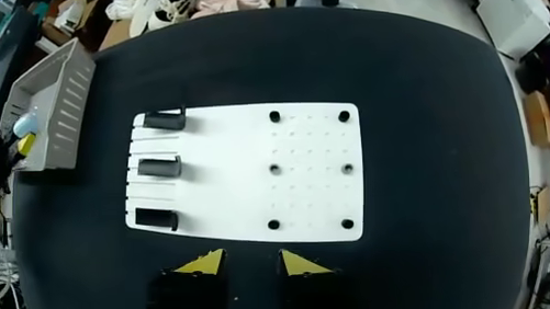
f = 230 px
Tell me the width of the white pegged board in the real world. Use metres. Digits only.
0.158
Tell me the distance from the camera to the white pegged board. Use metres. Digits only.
0.248
